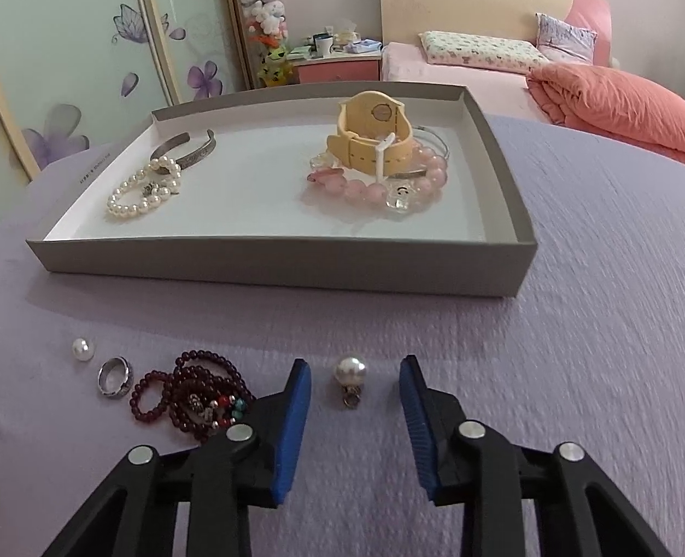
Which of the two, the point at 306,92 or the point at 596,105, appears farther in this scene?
the point at 596,105

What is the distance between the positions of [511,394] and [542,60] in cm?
180.7

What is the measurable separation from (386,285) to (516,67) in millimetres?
1705

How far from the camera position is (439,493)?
6.1cm

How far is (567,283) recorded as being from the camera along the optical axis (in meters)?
0.15

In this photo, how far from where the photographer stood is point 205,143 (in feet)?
0.86

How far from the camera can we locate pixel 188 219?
0.681 ft

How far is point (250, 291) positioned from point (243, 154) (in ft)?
0.48

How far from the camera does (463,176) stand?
0.21 m

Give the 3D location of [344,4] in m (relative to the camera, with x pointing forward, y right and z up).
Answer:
(1.501, -0.010, 1.610)

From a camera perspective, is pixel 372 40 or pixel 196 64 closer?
pixel 196 64

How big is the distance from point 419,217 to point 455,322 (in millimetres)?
69

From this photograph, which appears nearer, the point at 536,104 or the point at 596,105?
the point at 596,105

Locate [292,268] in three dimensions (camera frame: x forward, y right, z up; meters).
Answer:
(0.146, -0.022, 0.004)

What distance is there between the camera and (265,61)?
5.463 ft

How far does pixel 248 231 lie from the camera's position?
0.627ft

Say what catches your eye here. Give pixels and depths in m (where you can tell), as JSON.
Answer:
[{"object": "dark red bead bracelet", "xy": [195, 393]}, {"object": "single pearl", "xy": [82, 349], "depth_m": 0.138}, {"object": "gray tray", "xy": [280, 261], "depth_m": 0.144}, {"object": "silver cuff", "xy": [187, 149]}, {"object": "silver ring", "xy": [115, 377]}, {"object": "yellow watch", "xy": [373, 133]}]

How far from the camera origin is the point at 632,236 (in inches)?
6.45
